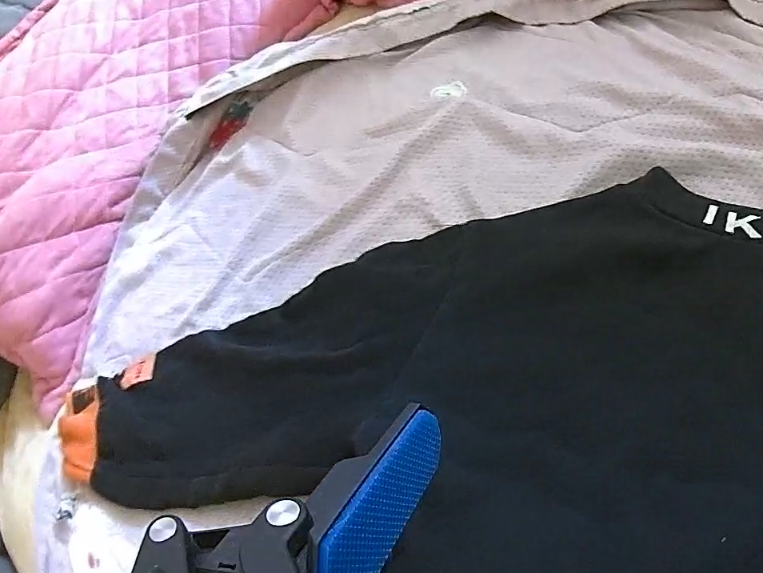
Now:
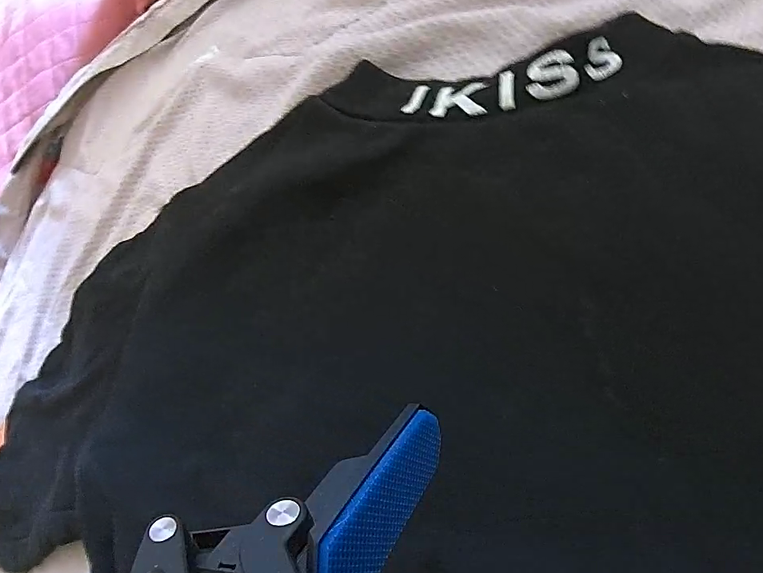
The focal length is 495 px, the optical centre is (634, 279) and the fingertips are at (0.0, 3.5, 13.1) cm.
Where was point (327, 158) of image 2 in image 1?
[646, 239]
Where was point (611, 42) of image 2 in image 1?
out of view
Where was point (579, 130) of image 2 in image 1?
out of view
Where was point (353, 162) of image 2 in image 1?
[668, 249]
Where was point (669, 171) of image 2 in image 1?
out of view
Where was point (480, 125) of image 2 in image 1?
[758, 246]
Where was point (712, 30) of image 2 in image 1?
out of view
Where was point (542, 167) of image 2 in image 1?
out of view
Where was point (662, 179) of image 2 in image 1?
out of view
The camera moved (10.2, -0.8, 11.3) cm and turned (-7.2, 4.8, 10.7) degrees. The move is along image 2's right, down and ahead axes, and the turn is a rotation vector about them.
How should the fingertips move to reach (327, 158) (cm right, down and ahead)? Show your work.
In image 1: (646, 239)
Lens distortion: too large to triangulate
Depth ≈ 16.9 cm
Right of the camera ≈ -12.5 cm
Down from the camera ≈ -4.9 cm
Offset = (right, down, depth) − fingertips = (-12.5, -4.9, 16.9) − (0.0, 3.5, 13.1) = (-12.5, -8.4, 3.8) cm
If I closed now, would that point be between the fingertips? no
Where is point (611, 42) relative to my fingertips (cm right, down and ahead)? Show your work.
In image 1: out of view, so can't triangulate
Depth ≈ 19.5 cm
Right of the camera ≈ -1.0 cm
Down from the camera ≈ -10.1 cm
Offset = (right, down, depth) − fingertips = (-1.0, -10.1, 19.5) − (0.0, 3.5, 13.1) = (-1.0, -13.6, 6.4) cm
If I closed now, would that point be between the fingertips? no
